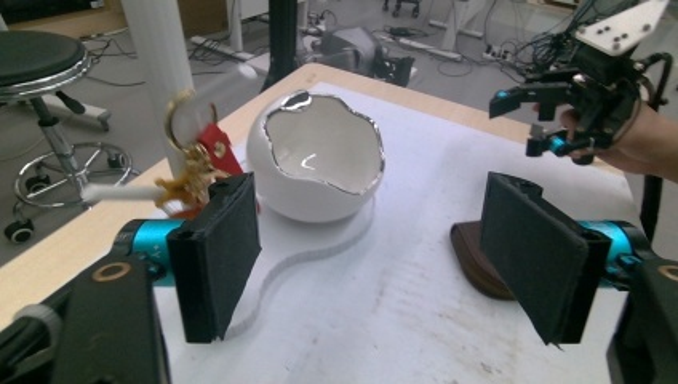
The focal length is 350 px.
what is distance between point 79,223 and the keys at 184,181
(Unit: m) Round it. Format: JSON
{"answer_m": 0.26}
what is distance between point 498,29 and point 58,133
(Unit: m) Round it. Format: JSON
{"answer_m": 3.31}
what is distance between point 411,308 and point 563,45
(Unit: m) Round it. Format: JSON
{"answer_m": 2.98}
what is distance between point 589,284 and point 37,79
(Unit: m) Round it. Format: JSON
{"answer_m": 1.07}
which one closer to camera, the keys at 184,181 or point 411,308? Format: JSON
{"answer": "keys at 184,181"}
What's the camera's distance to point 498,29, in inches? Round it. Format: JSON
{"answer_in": 121}
